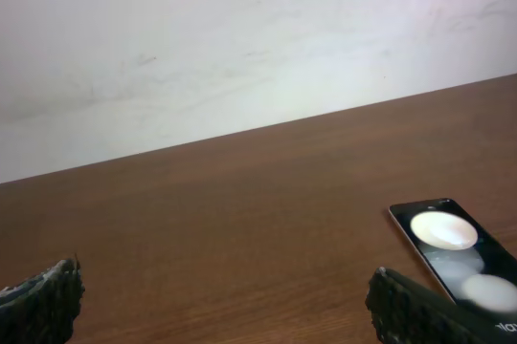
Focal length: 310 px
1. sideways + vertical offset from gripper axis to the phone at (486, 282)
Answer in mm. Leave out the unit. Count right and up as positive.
[213, -123]
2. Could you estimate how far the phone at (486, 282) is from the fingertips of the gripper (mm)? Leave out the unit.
274
